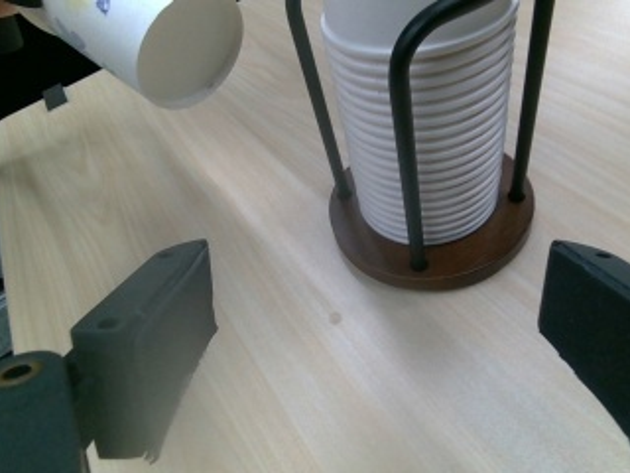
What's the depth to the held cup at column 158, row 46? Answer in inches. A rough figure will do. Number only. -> 6
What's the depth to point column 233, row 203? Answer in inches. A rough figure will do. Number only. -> 11
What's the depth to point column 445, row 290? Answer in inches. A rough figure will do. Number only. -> 8
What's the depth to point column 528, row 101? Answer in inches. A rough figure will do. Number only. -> 7
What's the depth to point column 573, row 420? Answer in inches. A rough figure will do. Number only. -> 6
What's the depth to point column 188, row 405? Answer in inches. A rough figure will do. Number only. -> 8
